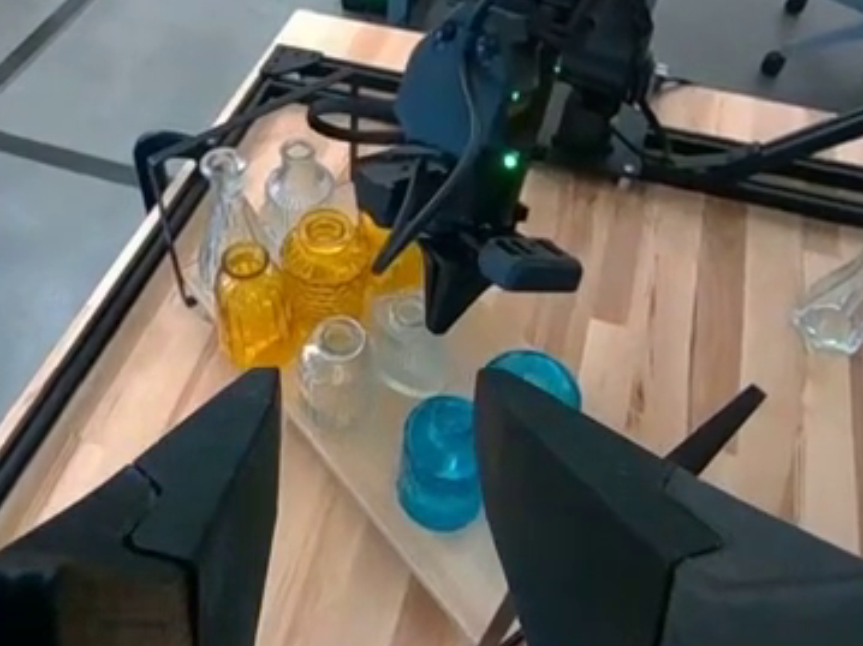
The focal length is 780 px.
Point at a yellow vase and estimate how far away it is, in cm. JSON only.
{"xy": [251, 284], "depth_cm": 57.8}
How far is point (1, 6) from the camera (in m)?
2.700
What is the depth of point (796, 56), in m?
2.404
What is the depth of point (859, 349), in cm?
69.0
